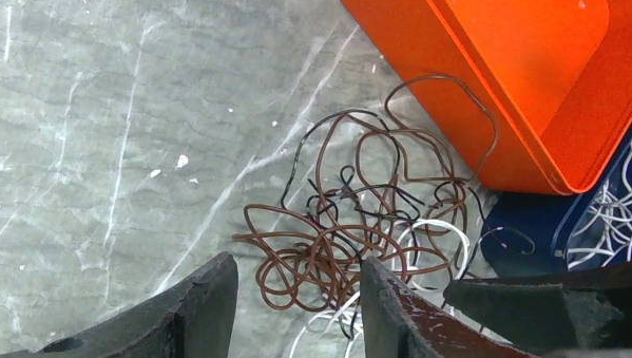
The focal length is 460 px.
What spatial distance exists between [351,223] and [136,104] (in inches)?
4.93

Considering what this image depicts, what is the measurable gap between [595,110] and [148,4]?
275 mm

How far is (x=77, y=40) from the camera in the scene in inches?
7.35

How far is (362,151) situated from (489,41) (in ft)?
0.39

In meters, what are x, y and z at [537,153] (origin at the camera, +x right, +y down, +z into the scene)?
(0.117, -0.013, 0.240)

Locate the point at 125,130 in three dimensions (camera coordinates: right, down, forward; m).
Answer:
(-0.082, -0.021, 0.196)

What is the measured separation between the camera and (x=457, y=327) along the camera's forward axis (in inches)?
3.35

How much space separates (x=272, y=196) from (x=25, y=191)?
106 millimetres

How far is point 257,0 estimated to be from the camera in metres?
0.22

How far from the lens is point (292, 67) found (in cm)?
23.2

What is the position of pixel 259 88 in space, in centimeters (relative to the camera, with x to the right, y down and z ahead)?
(-2.8, -4.4, 22.4)

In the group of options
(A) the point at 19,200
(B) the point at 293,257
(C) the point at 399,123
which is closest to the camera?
(A) the point at 19,200

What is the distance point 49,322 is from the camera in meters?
0.18

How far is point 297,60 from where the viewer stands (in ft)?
0.76

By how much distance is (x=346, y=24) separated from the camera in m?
0.25

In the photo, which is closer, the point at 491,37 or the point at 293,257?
the point at 293,257

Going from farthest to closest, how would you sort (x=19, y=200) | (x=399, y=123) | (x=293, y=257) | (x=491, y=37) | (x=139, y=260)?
(x=491, y=37) > (x=399, y=123) > (x=293, y=257) > (x=139, y=260) > (x=19, y=200)

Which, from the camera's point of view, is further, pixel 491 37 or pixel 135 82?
pixel 491 37

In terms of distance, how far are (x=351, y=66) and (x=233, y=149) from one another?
8.0 cm

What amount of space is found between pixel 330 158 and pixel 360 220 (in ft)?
0.13

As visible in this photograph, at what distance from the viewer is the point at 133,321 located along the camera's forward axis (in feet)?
0.29

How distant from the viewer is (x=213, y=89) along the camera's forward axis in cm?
21.4

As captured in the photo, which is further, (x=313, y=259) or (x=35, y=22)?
(x=313, y=259)
